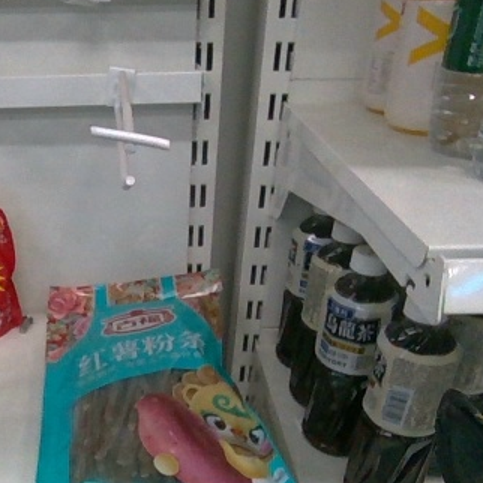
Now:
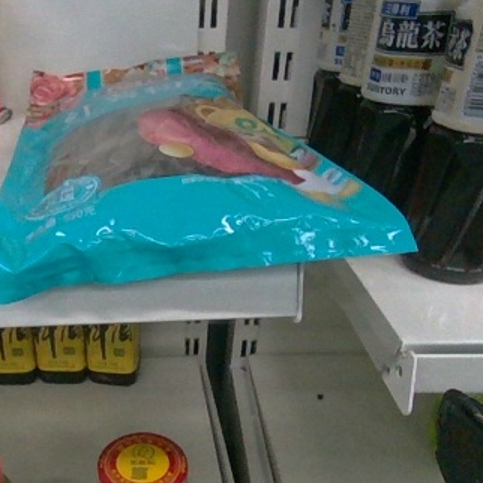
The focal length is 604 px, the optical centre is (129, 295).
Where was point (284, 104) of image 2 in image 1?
[260, 302]
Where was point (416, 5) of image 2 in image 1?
[351, 311]
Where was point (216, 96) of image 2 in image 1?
[199, 367]
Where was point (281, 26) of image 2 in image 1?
[257, 246]
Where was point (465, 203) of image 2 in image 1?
[386, 473]
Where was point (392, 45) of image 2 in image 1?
[335, 333]
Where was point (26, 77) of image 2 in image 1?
[44, 288]
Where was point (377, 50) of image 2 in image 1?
[325, 329]
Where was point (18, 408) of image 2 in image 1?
out of view
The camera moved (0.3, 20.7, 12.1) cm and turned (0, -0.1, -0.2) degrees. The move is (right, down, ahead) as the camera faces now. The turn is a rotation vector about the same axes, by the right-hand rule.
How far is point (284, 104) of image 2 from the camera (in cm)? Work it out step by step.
Same point in image 1: (260, 302)
Lens distortion: small
With the camera's turn undone = (260, 302) rotated by (0, 0.1, 0.2) degrees = (261, 302)
Parallax in y = 302 - 104 = 198 px
Pixels from centre = 302 - 295 = 7 px
Depth = (focal length × move down - pixels from centre × move ahead) / parallax = (604 × 20.7 - 7 × 12.1) / 198 = (12502.8 - 84.7) / 198 = 12418.1 / 198 = 62.7 cm
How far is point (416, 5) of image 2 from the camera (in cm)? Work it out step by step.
Same point in image 1: (351, 311)
Lens distortion: too large to triangulate
Depth ≈ 39.4 cm
